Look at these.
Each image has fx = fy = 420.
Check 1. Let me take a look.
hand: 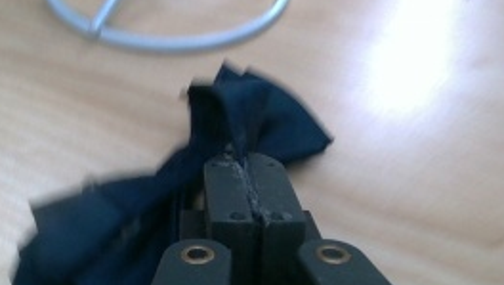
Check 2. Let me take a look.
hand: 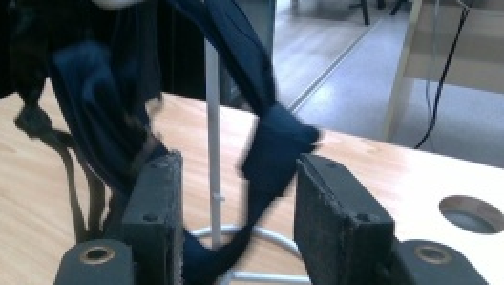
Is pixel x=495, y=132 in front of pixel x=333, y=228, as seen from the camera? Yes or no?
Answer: no
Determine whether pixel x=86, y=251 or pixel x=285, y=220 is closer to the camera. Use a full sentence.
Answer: In the comparison between pixel x=86, y=251 and pixel x=285, y=220, the closer to the camera is pixel x=86, y=251.
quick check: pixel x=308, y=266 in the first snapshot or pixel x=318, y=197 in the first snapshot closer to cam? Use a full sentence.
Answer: The nearer to the camera, of pixel x=308, y=266 in the first snapshot and pixel x=318, y=197 in the first snapshot, is pixel x=308, y=266 in the first snapshot.
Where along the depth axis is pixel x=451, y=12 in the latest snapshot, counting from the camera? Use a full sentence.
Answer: The distance from the camera to pixel x=451, y=12 in the latest snapshot comes out to 51.3 in.
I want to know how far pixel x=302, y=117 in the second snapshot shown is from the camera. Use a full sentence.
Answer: Pixel x=302, y=117 in the second snapshot shown lies at roughly 74.5 in from the camera.
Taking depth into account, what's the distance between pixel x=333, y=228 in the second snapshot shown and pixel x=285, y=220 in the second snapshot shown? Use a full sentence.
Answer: The direct distance between pixel x=333, y=228 in the second snapshot shown and pixel x=285, y=220 in the second snapshot shown works out to 10.5 in.
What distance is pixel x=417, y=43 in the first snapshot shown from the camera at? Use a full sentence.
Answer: The depth of pixel x=417, y=43 in the first snapshot shown is 8.9 in.
